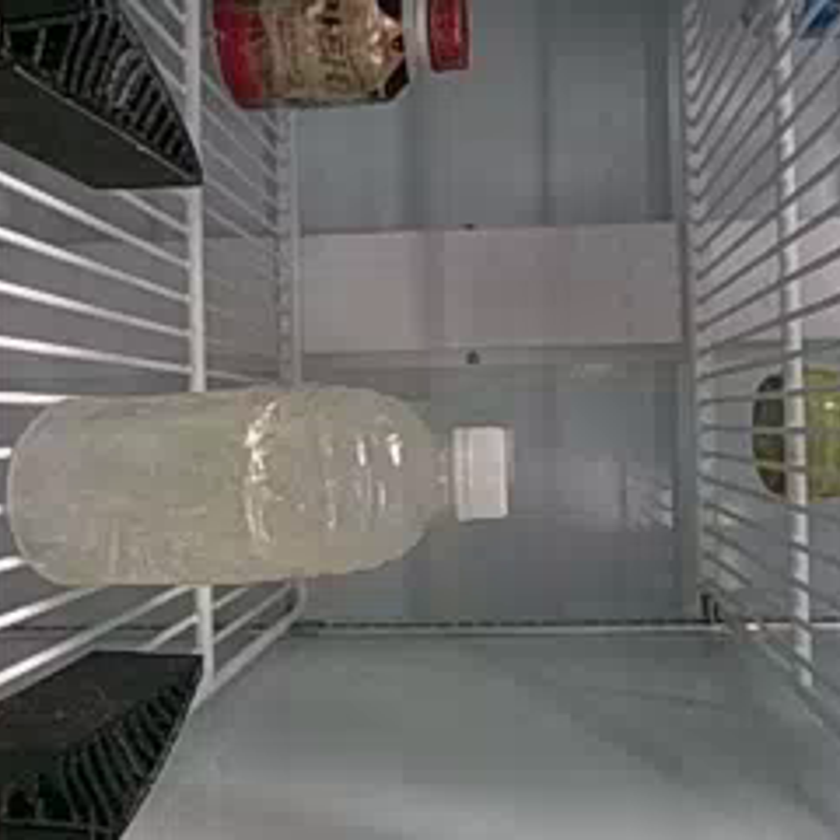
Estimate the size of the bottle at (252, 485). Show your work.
Actual size ≈ 14.9 cm
Edge pixels: (11, 491), (504, 480)
Apparent size = sqrt((504 - 11)^2 + (491 - 480)^2) = 493 px
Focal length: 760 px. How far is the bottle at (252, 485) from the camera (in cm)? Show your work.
Distance from the camera = focal length * actual size / apparent size = 760 * 14.9 / 493 = 23.0 cm
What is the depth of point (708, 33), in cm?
48.0
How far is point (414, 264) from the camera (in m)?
0.529
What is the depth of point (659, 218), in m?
0.540
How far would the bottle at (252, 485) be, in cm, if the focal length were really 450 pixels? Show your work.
Distance from the camera = focal length * actual size / apparent size = 450 * 14.9 / 493 = 13.6 cm
